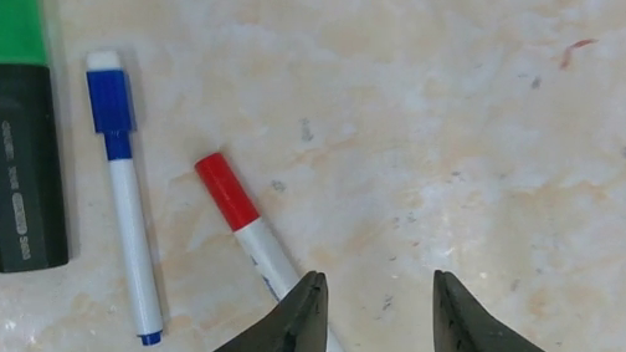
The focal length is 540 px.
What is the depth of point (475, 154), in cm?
24.0
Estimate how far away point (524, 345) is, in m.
0.09
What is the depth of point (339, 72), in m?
0.23
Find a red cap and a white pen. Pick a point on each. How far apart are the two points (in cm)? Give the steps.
Red cap: at (237, 209), depth ~ 21.0 cm
White pen: at (106, 76), depth ~ 19.5 cm
Offset in the image plane ~ 6.6 cm
Depth offset = 21.0 - 19.5 = 1.5 cm
Straight-line distance = sqrt(offset in the image plane**2 + depth offset**2) = sqrt(6.6**2 + 1.5**2) = 6.8 cm
